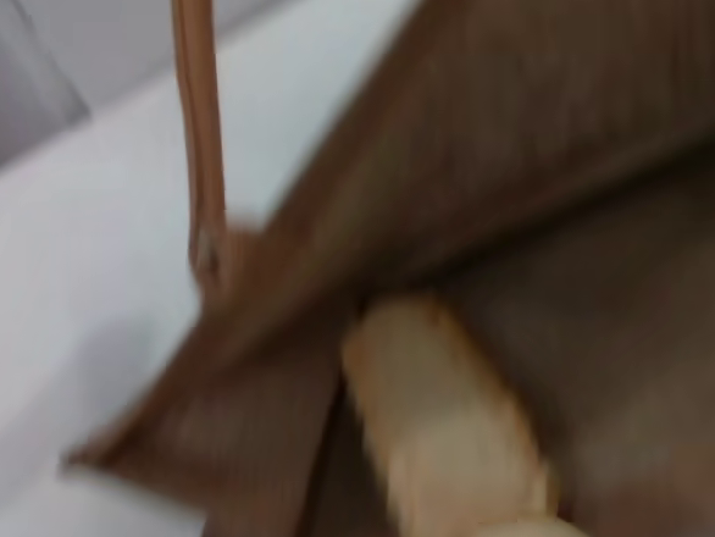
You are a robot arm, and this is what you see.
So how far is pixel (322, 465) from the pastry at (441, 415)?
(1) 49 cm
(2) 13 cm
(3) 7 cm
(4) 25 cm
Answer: (3)
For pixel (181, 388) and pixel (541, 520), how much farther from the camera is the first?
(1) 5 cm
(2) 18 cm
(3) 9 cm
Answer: (1)
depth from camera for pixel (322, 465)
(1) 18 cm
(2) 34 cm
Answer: (2)
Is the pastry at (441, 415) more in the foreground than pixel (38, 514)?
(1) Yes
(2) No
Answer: (1)
